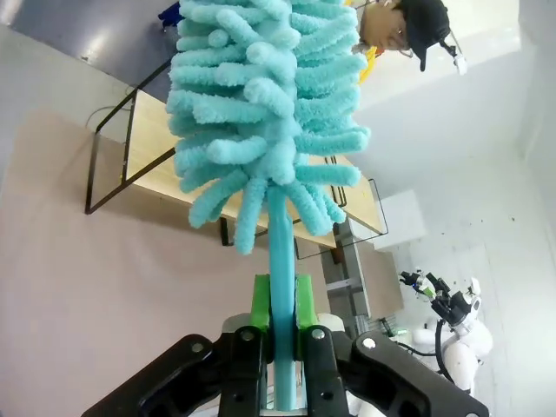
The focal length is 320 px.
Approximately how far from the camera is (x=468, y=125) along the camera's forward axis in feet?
8.555

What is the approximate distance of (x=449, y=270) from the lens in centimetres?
326.2

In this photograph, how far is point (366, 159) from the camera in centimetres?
301.9

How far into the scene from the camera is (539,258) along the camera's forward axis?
2.661 m

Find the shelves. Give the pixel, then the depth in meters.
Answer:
(152, 143), 0.528 meters

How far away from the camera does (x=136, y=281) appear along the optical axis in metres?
0.592

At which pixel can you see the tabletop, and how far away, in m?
(161, 161), 0.420 m

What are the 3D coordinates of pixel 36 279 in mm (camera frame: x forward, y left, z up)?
(409, 408, -110)

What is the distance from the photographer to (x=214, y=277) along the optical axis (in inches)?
31.02

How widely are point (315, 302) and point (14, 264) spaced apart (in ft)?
3.411

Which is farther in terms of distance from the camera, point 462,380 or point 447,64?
point 447,64

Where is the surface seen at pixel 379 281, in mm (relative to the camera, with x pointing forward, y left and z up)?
(2434, -810, -555)

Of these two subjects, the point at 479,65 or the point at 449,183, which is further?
the point at 449,183

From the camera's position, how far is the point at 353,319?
211.7 centimetres

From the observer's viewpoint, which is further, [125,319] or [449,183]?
[449,183]

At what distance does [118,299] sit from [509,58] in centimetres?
281.2

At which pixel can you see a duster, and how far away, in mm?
(265, 114), 102 mm

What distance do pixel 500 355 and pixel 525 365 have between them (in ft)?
1.185

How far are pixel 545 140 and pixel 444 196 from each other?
1.453 meters

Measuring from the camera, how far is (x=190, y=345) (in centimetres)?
9.7
